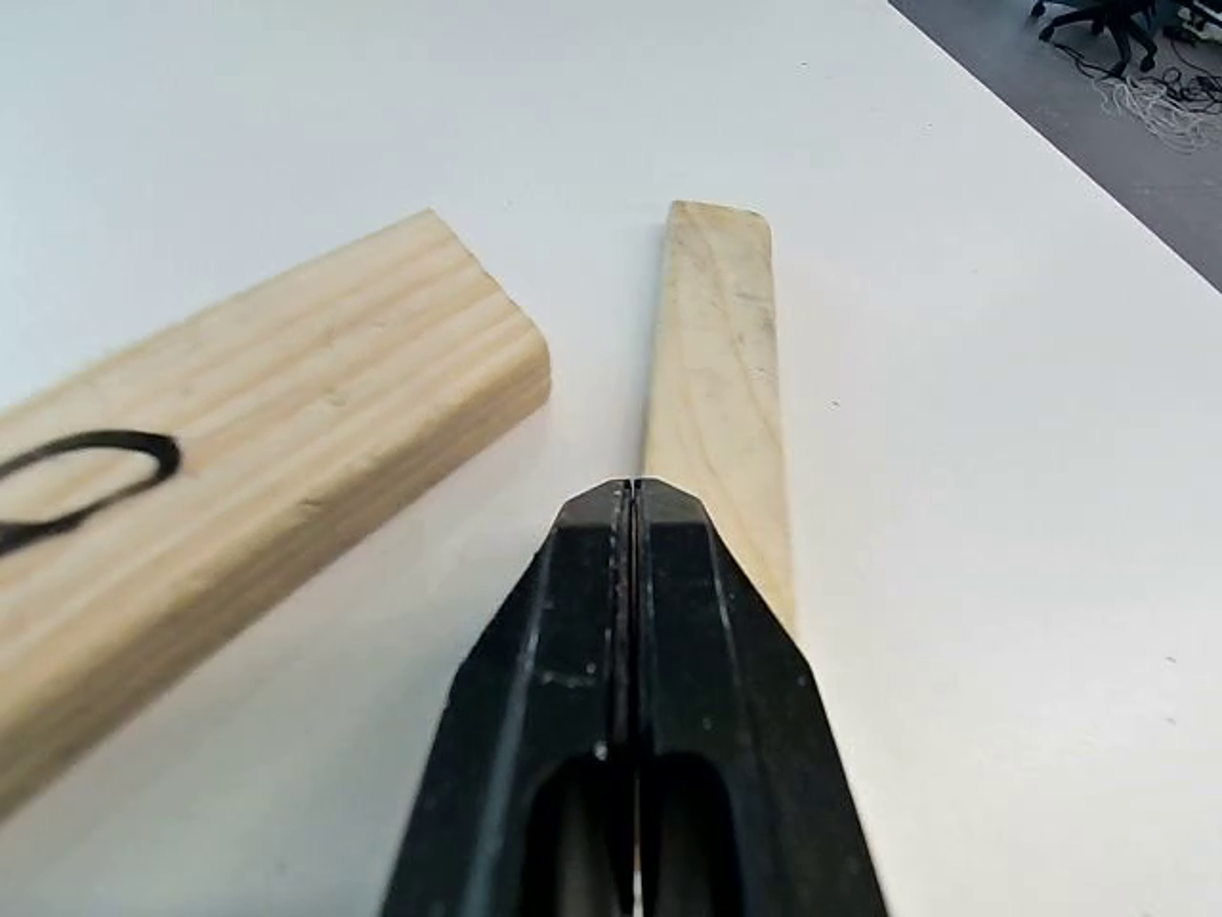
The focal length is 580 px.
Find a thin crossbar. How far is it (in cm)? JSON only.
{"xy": [716, 384], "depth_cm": 13.5}
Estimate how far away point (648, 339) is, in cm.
15.2
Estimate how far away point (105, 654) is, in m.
0.085
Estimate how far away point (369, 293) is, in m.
0.123
